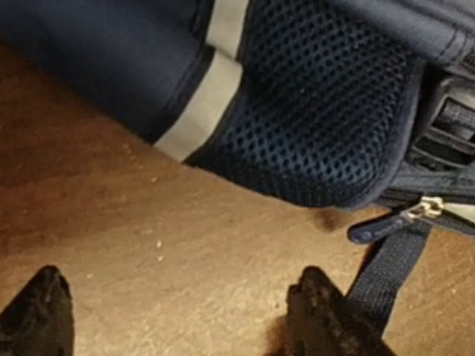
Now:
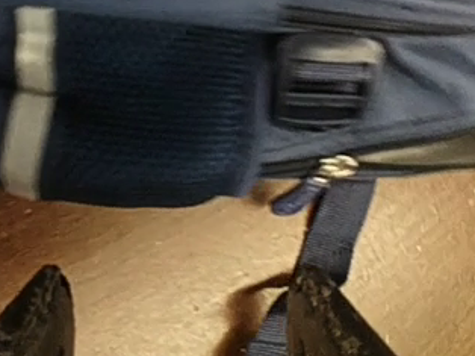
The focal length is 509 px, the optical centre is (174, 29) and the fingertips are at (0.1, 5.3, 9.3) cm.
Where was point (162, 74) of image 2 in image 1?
[335, 76]
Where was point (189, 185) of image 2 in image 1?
[326, 189]
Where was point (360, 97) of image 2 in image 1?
out of view
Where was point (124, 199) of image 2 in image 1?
[267, 185]
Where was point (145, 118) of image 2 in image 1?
[312, 113]
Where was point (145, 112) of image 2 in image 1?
[313, 107]
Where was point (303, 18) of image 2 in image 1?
out of view
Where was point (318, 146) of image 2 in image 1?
[421, 183]
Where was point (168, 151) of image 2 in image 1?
[322, 150]
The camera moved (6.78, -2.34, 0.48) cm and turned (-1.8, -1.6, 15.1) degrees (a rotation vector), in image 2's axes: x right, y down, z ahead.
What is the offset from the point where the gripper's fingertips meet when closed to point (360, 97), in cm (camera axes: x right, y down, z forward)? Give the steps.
Same point in image 1: out of view, so can't triangulate
Estimated depth ≈ 15.7 cm
Right of the camera ≈ 6.1 cm
Down from the camera ≈ 2.2 cm
Offset = (right, down, depth) - fingertips = (6.1, 2.2, 15.7) - (0.1, 5.3, 9.3) = (6.0, -3.1, 6.4) cm
Between the fingers? no
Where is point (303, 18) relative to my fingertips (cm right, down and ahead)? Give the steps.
Same point in image 1: out of view, so can't triangulate
Estimated depth ≈ 14.0 cm
Right of the camera = (x - centre x) * depth / focal length = (303 - 174) * 14.0 / 509 = 3.5 cm
Down from the camera = (y - centre y) * depth / focal length = (18 - 29) * 14.0 / 509 = -0.3 cm
Offset = (right, down, depth) - fingertips = (3.5, -0.3, 14.0) - (0.1, 5.3, 9.3) = (3.4, -5.6, 4.7) cm
Between the fingers? no
